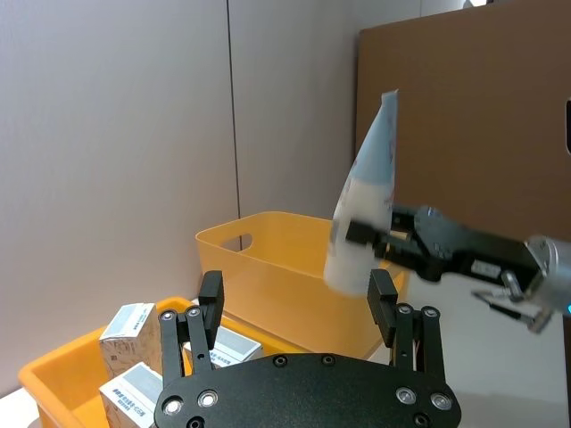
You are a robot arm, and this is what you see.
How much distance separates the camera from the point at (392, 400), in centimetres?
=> Approximately 11.8 centimetres
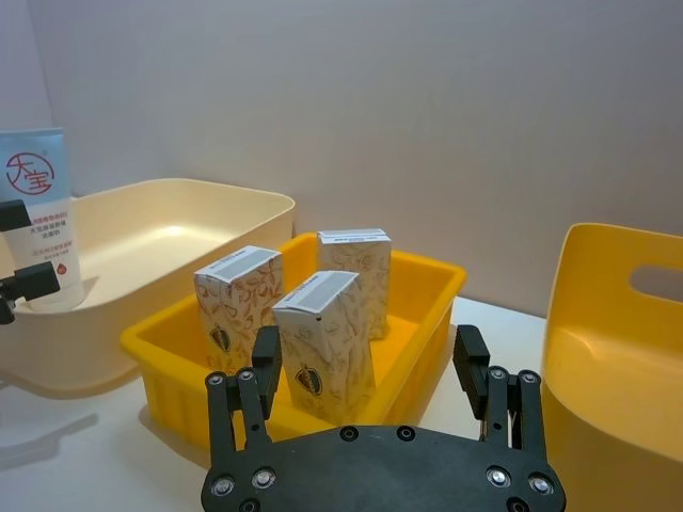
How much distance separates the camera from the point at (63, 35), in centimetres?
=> Approximately 66.1 centimetres
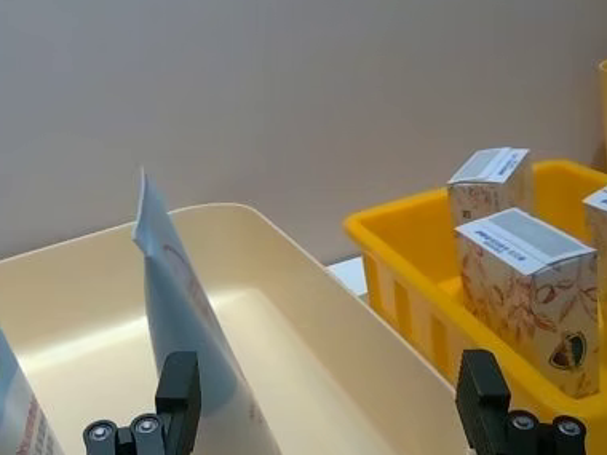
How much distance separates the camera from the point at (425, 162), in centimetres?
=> Approximately 53.9 centimetres
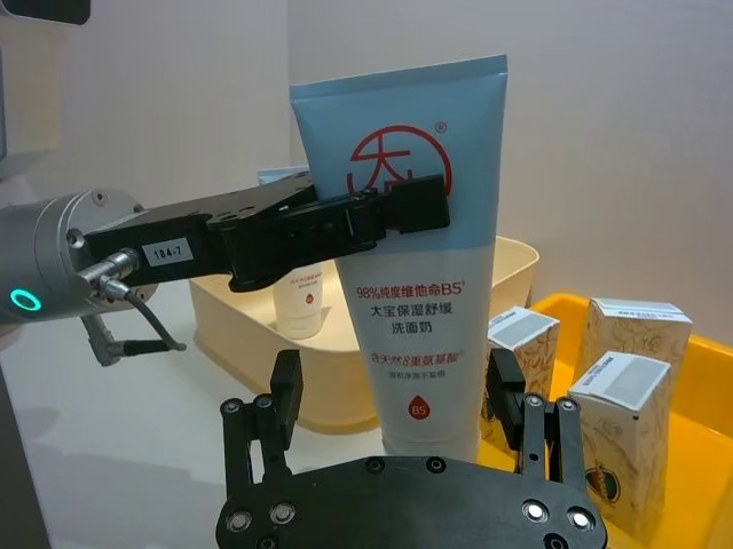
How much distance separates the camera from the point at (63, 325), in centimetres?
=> Approximately 49.1 centimetres
